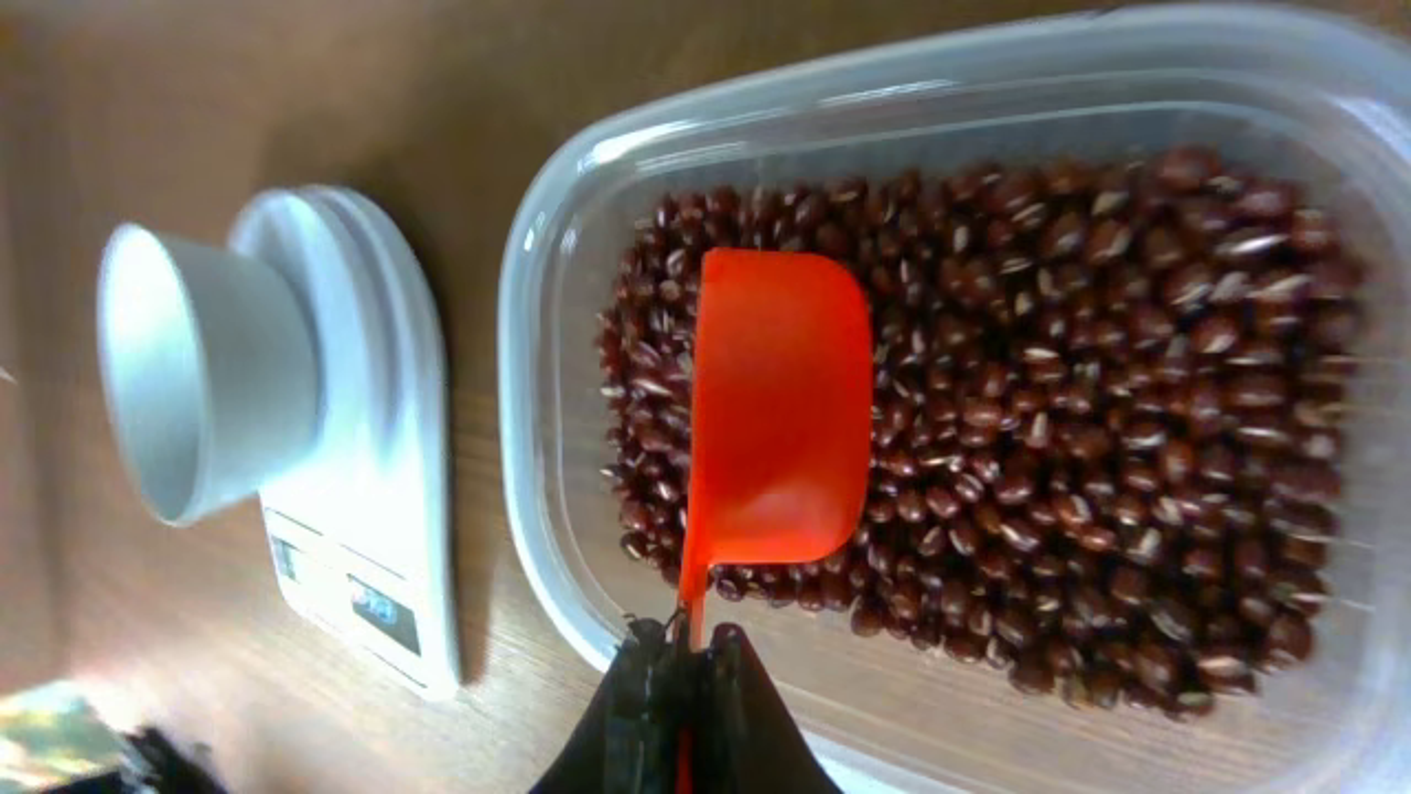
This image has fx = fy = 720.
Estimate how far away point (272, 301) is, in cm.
28.3
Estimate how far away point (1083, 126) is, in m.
0.103
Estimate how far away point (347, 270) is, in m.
0.276
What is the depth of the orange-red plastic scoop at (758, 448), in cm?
11.2
